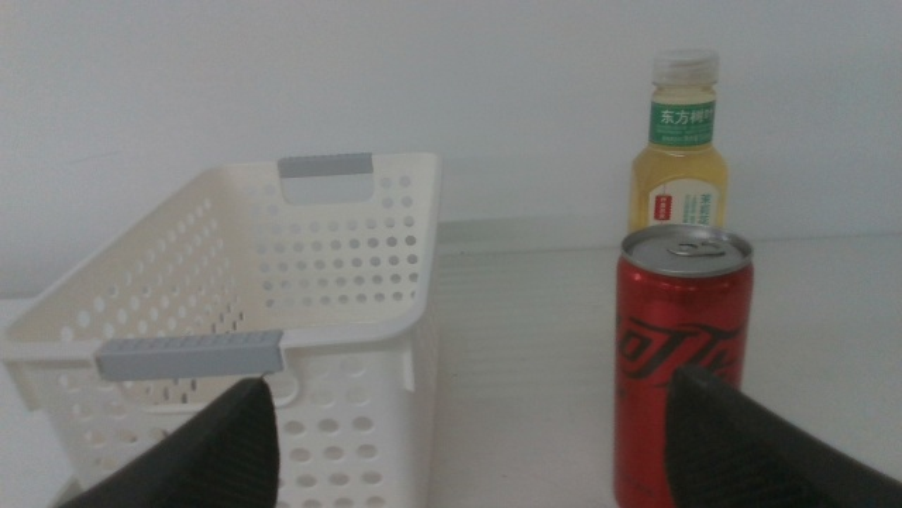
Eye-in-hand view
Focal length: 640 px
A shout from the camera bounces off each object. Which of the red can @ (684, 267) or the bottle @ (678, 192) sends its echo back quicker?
the red can
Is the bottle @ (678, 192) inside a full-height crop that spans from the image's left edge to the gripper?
no
